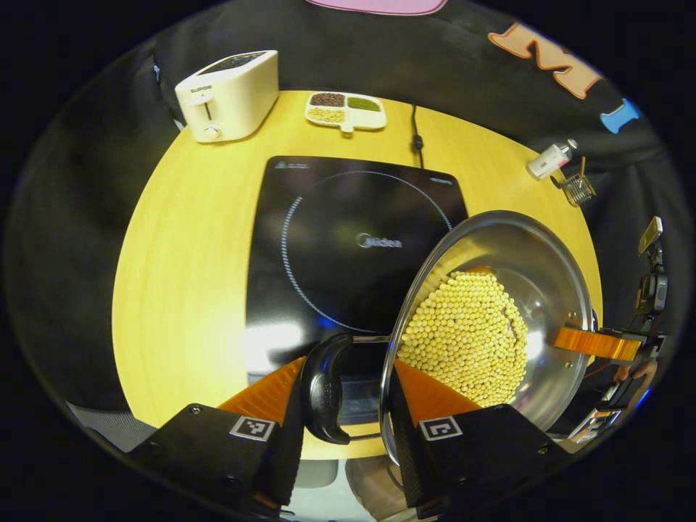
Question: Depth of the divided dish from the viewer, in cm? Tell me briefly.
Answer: The divided dish lies at roughly 35.5 cm from the camera.

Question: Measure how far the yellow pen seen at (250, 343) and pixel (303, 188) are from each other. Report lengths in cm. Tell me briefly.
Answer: This image doesn't seem to have a yellow pen in it.

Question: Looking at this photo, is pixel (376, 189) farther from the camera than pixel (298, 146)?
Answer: no

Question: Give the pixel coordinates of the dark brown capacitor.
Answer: This image doesn't seem to have a dark brown capacitor in it.

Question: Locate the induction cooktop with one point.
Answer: (348, 246)

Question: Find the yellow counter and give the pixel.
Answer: (188, 275)

